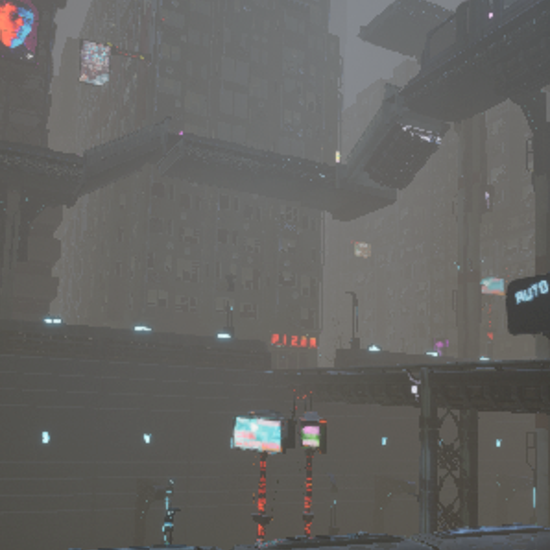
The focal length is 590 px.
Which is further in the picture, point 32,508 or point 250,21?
point 250,21

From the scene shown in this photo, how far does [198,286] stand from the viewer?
167 feet

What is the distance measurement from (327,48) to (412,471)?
41.0m

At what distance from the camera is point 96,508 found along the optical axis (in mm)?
32877

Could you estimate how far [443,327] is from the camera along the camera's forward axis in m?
80.6

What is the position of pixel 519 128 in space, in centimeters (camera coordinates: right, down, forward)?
(2899, -1729, 7892)

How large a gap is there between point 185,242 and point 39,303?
13376 mm

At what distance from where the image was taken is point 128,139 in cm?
3892

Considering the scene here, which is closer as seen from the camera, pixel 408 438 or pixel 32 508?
pixel 32 508

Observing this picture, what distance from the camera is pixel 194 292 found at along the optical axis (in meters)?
50.5

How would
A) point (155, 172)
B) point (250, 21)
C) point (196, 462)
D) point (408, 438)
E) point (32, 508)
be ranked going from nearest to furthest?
point (32, 508) → point (196, 462) → point (408, 438) → point (155, 172) → point (250, 21)

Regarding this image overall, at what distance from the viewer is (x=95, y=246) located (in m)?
57.1

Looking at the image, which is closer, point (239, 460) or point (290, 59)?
point (239, 460)

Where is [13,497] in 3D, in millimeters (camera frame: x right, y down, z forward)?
(-14756, 12519, 30503)

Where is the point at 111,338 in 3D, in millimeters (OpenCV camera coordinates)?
(-10282, 4017, 35427)

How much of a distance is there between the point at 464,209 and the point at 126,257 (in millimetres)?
30513

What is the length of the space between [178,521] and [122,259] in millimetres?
24065

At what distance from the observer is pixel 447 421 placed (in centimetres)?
4718

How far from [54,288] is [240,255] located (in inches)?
635

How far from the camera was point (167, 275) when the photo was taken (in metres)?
47.9

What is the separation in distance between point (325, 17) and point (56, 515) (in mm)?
52609

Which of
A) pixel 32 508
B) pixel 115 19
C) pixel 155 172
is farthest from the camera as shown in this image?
pixel 115 19

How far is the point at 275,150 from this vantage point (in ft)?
182
